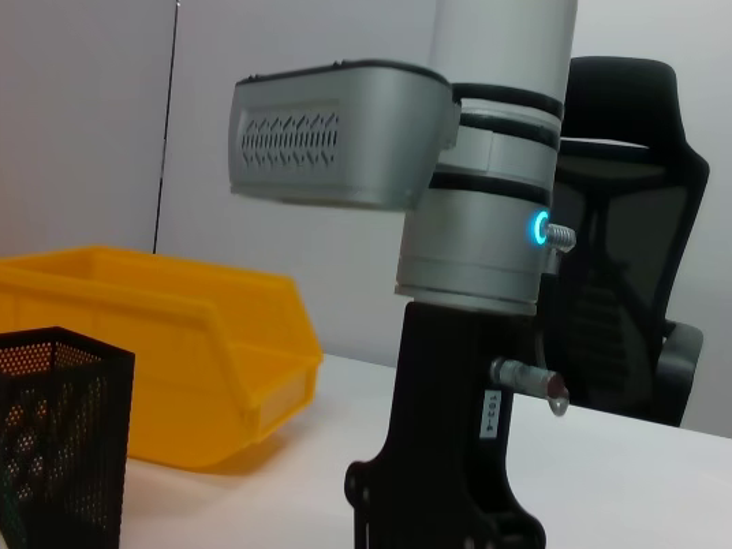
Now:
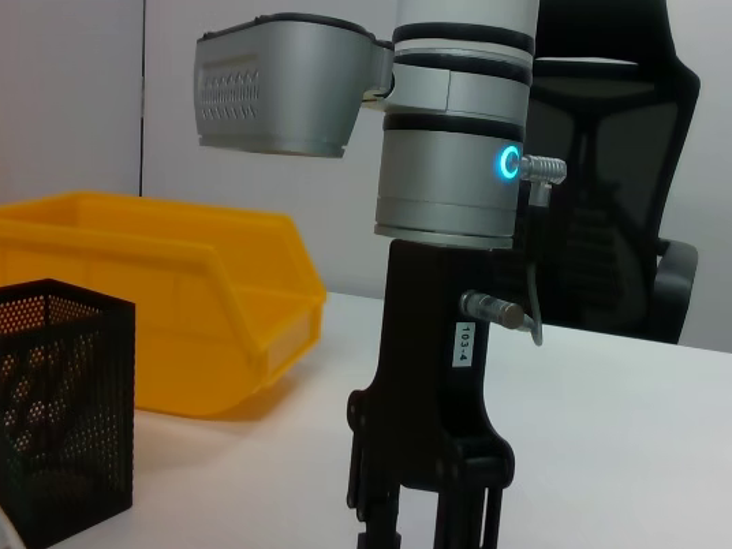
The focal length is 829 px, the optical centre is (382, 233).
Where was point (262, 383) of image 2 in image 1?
[253, 438]
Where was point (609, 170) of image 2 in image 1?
[618, 249]
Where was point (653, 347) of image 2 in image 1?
[643, 427]
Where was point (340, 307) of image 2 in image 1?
[336, 369]
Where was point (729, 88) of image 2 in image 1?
out of view
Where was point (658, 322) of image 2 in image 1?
[661, 404]
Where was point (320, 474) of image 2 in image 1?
[301, 531]
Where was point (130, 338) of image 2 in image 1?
[127, 386]
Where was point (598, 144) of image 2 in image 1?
[608, 223]
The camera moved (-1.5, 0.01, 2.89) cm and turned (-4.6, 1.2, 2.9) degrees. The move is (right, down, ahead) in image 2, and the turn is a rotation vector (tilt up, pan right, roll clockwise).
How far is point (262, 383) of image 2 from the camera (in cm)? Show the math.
Match in image 1: (253, 438)
Lens distortion: small
Without the rotation = (253, 438) rotated by (4.6, -1.2, -2.9) degrees = (246, 376)
Disparity in x = 246 - 262 = -16 px
Pixels from centre = 246 - 382 = -136 px
Depth = (focal length * move right - pixels from centre * move ahead) / disparity = (829 * (-1.5) - (-136) * 2.89) / (-16) = (-1243.5 - (-393.04)) / (-16) = -850.46 / (-16) = 53.2 cm
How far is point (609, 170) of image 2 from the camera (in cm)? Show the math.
Match in image 1: (618, 249)
Lens distortion: small
Without the rotation = (618, 249) rotated by (4.6, -1.2, -2.9) degrees = (599, 171)
Disparity in x = 599 - 609 = -10 px
Pixels from centre = 599 - 382 = 217 px
Depth = (focal length * move right - pixels from centre * move ahead) / disparity = (829 * (-1.5) - 217 * 2.89) / (-10) = (-1243.5 - 627.13) / (-10) = -1870.63 / (-10) = 187.1 cm
